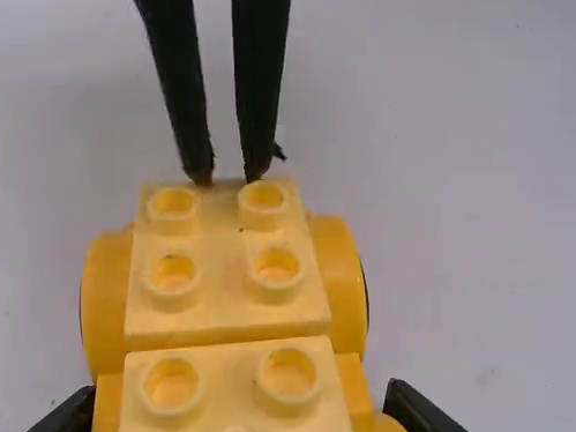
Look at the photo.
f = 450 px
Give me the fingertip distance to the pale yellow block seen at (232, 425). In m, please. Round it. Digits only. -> 0.03
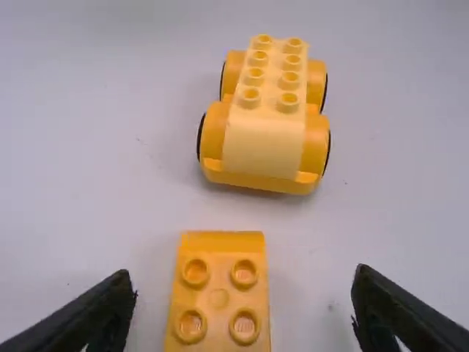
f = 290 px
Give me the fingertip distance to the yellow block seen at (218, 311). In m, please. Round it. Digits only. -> 0.01
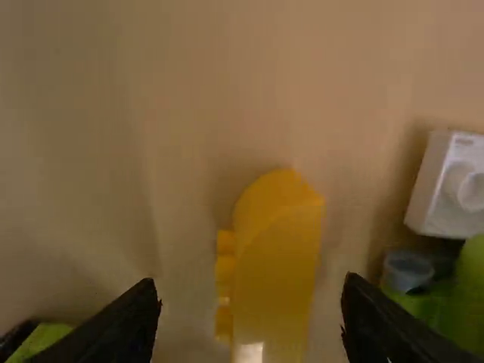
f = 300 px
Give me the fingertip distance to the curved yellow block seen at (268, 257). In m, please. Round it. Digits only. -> 0.03
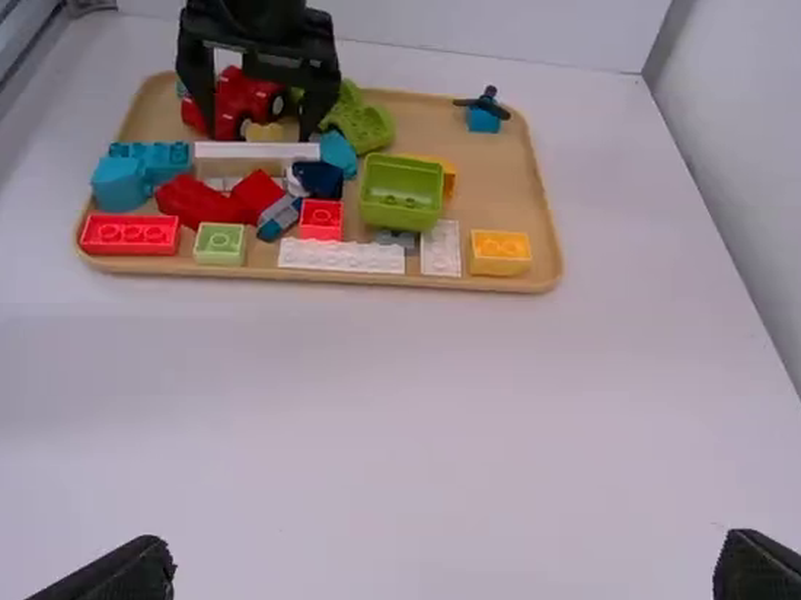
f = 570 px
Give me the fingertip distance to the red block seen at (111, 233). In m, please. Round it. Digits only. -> 0.43
